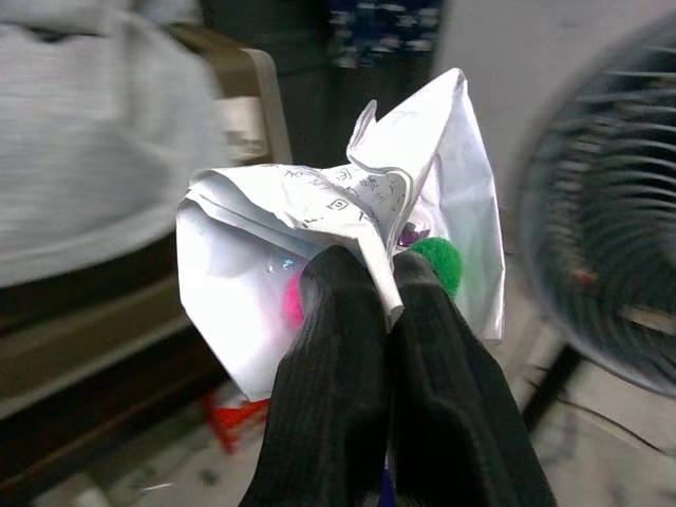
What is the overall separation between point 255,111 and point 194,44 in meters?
0.079

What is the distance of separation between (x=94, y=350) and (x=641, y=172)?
0.406 metres

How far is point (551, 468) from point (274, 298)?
36.33 inches

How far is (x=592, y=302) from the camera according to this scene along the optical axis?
1.068 feet

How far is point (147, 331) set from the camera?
35.8 centimetres

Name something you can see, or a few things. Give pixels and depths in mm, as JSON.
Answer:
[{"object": "crumpled paper wrapper", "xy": [330, 203], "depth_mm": 102}]

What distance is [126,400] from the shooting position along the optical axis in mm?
413

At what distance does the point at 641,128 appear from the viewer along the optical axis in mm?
268

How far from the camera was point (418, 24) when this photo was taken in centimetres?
105.8

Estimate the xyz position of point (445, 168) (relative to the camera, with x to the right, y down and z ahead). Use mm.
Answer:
(34, -27, 134)

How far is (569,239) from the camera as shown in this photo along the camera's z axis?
32.0cm

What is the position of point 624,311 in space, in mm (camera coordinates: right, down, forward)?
(212, 41, 314)

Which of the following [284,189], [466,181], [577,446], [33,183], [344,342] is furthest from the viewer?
[577,446]

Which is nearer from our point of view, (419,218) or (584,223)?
(419,218)

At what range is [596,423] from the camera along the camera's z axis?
900mm

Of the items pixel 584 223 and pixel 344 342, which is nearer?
pixel 344 342

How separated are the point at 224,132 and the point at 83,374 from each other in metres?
0.220

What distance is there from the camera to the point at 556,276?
33.3cm
